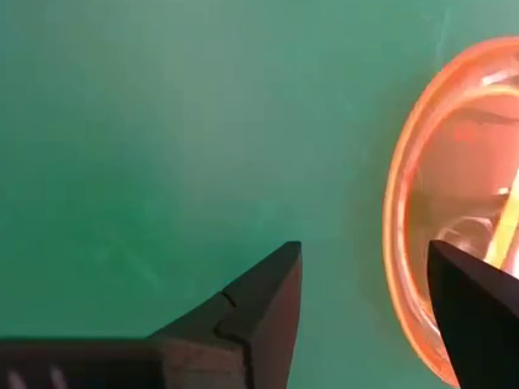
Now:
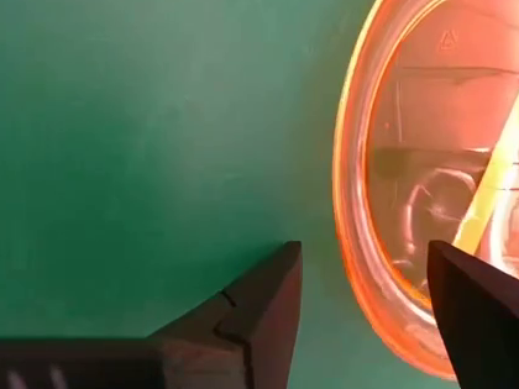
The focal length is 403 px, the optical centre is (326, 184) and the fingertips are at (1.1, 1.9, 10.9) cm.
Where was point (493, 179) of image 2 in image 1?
[508, 227]
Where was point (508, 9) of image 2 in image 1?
[514, 107]
